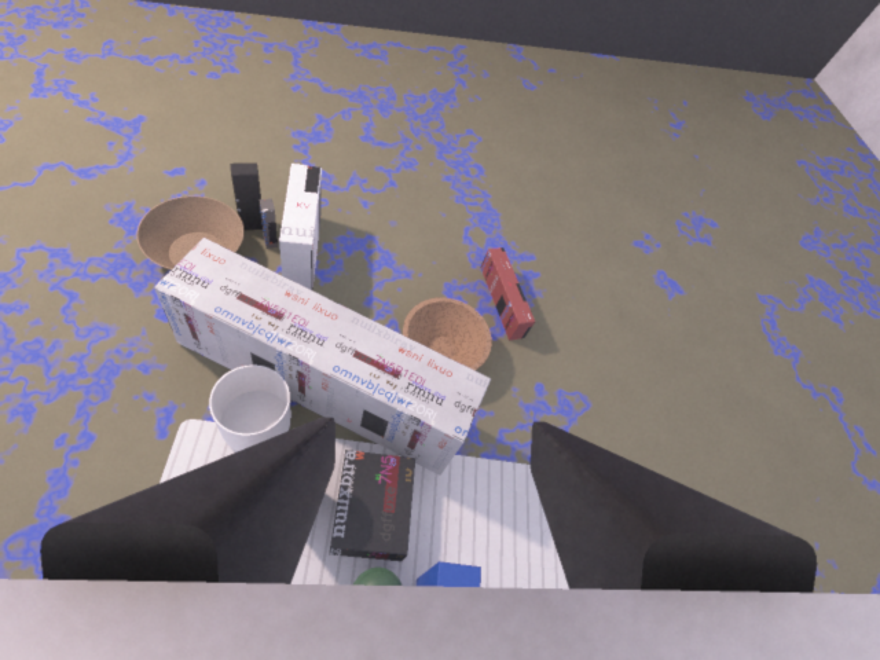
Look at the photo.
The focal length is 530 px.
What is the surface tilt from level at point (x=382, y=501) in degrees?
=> 0 deg
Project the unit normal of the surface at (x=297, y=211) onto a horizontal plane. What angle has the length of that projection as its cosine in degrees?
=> 90 deg
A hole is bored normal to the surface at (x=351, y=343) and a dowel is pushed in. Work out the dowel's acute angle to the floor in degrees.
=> 90 deg
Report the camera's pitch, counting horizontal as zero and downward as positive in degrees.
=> 56 deg
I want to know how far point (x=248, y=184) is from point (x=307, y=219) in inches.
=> 3 inches
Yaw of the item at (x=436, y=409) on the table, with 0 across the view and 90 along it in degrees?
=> 24 deg
